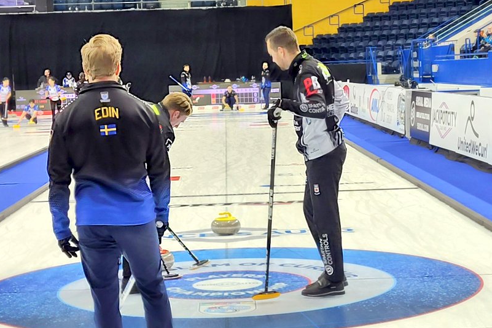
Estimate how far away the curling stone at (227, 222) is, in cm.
767.2
